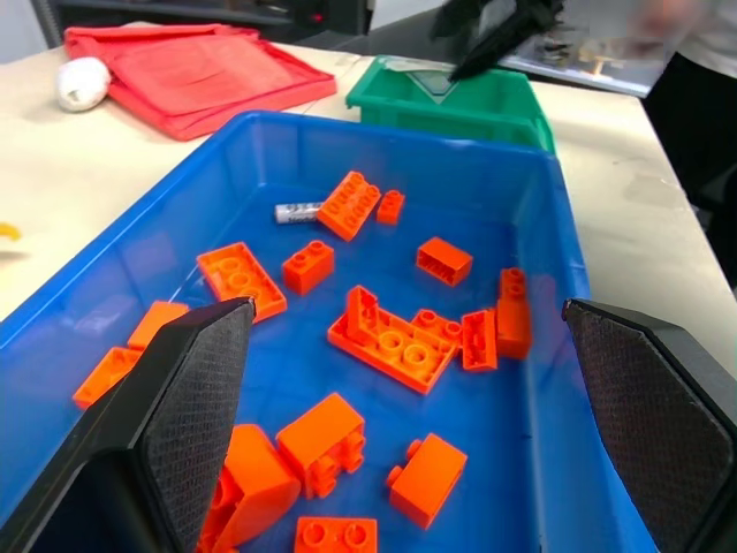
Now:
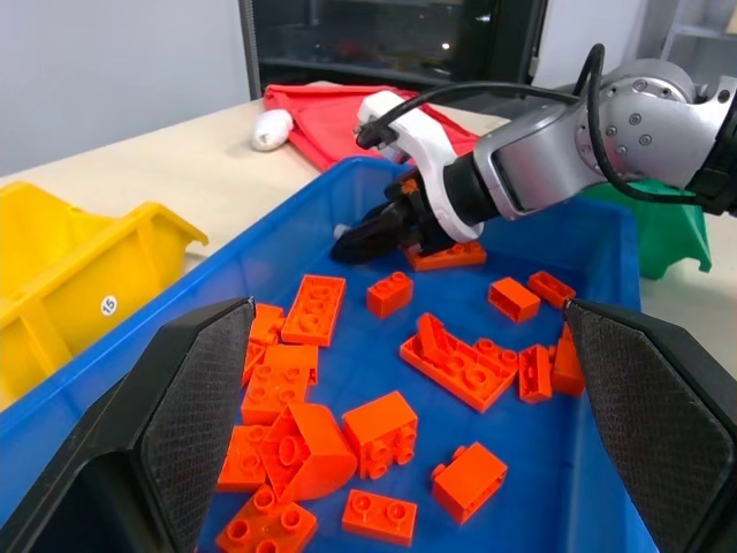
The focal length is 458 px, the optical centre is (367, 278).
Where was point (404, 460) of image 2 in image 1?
[354, 467]
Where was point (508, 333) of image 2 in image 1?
[444, 299]
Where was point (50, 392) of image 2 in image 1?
out of view
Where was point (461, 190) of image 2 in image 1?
moved
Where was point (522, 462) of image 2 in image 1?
[479, 444]
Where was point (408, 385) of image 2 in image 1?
[344, 376]
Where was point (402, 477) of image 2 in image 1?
[354, 487]
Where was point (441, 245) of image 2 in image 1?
moved
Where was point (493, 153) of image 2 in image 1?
moved
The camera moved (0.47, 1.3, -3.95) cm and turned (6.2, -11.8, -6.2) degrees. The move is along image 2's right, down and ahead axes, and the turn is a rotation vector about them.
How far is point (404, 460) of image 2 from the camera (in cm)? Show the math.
Same point in image 1: (354, 467)
Lens distortion: small
Without the rotation = (354, 467) rotated by (-6.2, 11.8, 6.2) degrees = (426, 533)
Shift in y = 533 - 460 = 73 px
Pixels from centre = 533 - 278 = 255 px
Depth = (focal length * move down - pixels from centre * move ahead) / shift = (458 * 1.3 - 255 * (-3.95)) / 73 = (595.4 - (-1007.25)) / 73 = 1602.65 / 73 = 22.0 cm
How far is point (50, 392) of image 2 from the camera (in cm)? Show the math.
Same point in image 1: out of view, so can't triangulate
Estimated depth ~ 18.4 cm
